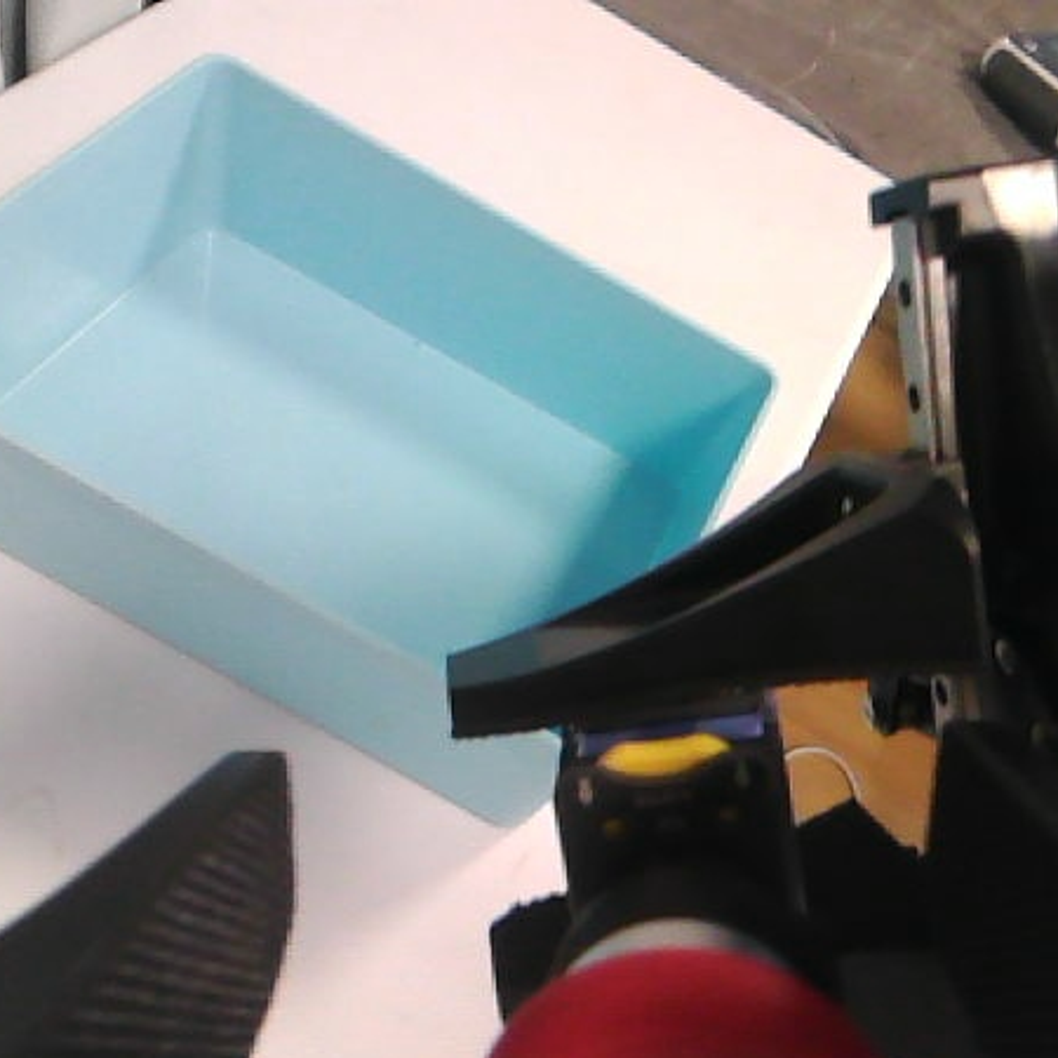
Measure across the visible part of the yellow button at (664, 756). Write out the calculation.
Real size: about 1.8 cm
Endpoints: (600, 764), (726, 749)
Apparent size = sqrt((726 - 600)^2 + (764 - 749)^2) = 127 px
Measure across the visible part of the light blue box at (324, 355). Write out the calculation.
Real size: about 25.3 cm
Endpoints: (162, 638), (427, 177)
Apparent size = sqrt((427 - 162)^2 + (638 - 177)^2) = 532 px
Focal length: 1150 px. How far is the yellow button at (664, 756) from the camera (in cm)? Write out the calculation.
Distance = focal length * real size / apparent size = 1150 * 1.8 / 127 = 16.3 cm
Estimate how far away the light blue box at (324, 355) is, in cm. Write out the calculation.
Distance = focal length * real size / apparent size = 1150 * 25.3 / 532 = 54.7 cm
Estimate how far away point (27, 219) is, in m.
0.476
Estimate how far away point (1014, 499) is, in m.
0.177
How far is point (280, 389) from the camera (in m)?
0.582
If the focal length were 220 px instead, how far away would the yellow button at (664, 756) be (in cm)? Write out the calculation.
Distance = focal length * real size / apparent size = 220 * 1.8 / 127 = 3.1 cm
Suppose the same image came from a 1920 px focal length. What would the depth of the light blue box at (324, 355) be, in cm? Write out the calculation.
Distance = focal length * real size / apparent size = 1920 * 25.3 / 532 = 91.3 cm
